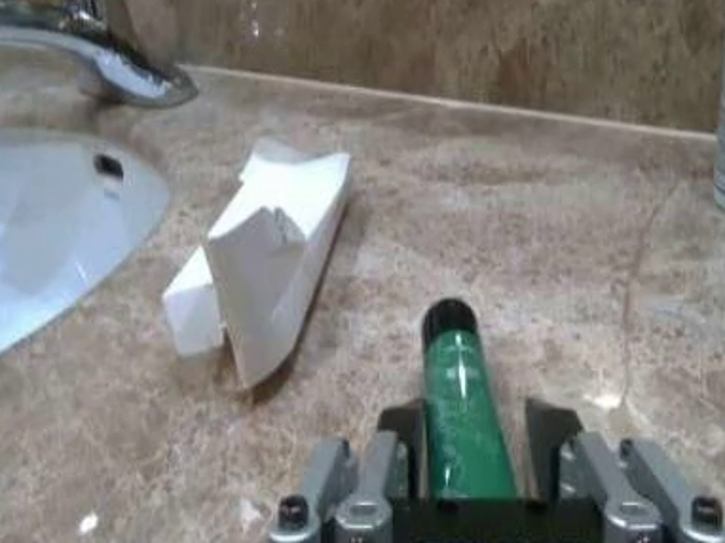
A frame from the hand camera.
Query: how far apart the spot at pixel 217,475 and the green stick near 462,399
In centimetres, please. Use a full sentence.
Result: The vector from the spot at pixel 217,475 to the green stick near 462,399 has a length of 9.4 centimetres.
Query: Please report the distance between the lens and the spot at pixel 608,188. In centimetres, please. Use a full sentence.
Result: The range from the camera to the spot at pixel 608,188 is 34.7 centimetres.
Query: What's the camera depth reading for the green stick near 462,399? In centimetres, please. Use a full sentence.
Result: Measured from the camera, the green stick near 462,399 is 21.6 centimetres away.
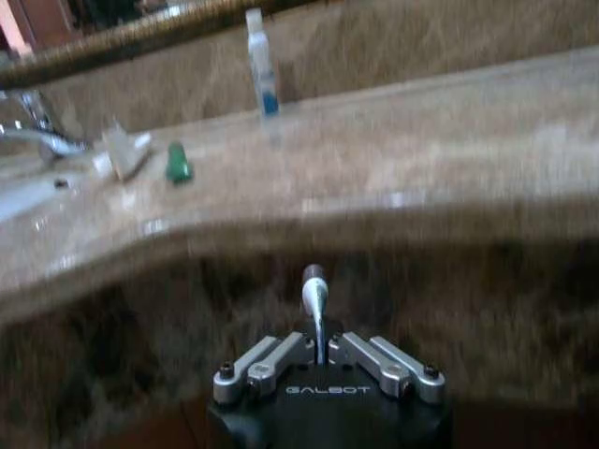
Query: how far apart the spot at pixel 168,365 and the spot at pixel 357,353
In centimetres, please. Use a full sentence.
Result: The vector from the spot at pixel 168,365 to the spot at pixel 357,353 has a length of 32.4 centimetres.
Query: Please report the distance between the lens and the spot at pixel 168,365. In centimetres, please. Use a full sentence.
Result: The range from the camera to the spot at pixel 168,365 is 40.3 centimetres.
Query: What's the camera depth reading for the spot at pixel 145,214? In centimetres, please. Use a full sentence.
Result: Measured from the camera, the spot at pixel 145,214 is 34.9 centimetres away.
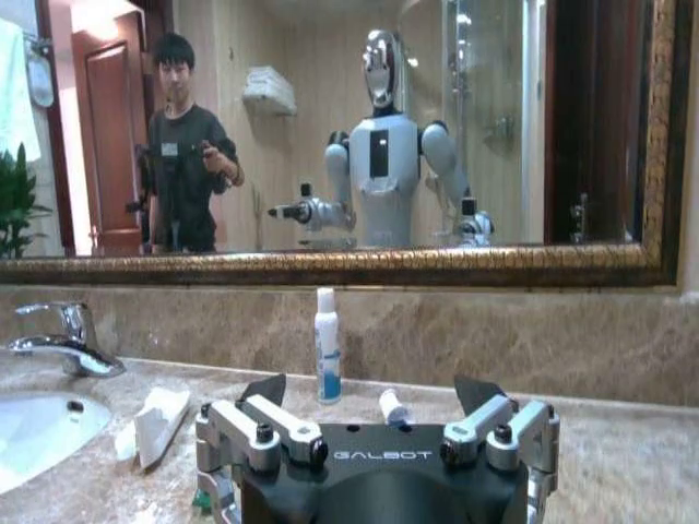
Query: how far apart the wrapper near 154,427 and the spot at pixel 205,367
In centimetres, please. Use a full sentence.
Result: The vector from the wrapper near 154,427 to the spot at pixel 205,367 has a length of 29.0 centimetres.
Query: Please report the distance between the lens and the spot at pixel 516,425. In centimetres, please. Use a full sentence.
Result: The range from the camera to the spot at pixel 516,425 is 14.0 centimetres.
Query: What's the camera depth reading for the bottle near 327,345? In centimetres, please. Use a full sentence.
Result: Measured from the camera, the bottle near 327,345 is 56.6 centimetres away.
